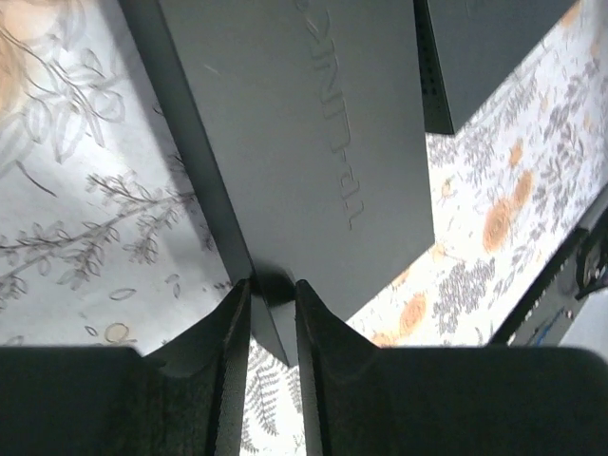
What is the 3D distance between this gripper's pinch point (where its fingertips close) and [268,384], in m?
0.069

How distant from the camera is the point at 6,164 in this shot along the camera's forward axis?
104 millimetres

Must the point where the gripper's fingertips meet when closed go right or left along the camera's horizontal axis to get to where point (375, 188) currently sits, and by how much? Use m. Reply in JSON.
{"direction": "right", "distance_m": 0.040}

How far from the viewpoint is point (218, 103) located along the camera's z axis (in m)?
0.116

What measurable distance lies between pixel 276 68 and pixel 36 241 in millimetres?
88

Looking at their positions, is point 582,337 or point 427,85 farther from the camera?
point 582,337

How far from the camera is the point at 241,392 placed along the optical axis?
110 millimetres

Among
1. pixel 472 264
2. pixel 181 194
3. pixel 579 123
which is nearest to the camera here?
pixel 181 194

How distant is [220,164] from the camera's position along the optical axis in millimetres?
121

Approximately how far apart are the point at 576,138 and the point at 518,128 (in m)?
0.121

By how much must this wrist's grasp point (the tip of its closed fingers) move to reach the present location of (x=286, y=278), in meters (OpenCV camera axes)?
(0.004, -0.002, 0.002)

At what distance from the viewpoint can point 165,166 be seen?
0.133 metres

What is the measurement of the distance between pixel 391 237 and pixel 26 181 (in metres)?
0.141

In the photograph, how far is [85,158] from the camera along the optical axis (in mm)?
116

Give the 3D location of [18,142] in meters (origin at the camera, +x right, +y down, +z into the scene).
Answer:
(-0.076, -0.023, 0.104)

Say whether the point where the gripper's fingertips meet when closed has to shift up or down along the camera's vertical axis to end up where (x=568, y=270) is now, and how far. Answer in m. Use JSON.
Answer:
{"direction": "down", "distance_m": 0.026}

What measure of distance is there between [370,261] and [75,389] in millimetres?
155

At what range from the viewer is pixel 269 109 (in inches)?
5.02

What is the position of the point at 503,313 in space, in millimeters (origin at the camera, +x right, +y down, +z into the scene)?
(175, 76, 369)

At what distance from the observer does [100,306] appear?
129 millimetres

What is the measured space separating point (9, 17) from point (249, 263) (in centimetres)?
9.5

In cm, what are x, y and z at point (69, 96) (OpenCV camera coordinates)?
(-6.5, -3.7, 11.0)

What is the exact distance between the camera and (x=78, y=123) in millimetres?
113

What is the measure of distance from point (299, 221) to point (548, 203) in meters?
0.316

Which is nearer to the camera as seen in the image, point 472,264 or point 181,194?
point 181,194

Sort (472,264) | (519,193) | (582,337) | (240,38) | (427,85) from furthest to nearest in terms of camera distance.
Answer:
1. (582,337)
2. (519,193)
3. (472,264)
4. (427,85)
5. (240,38)

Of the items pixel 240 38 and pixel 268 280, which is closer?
pixel 240 38
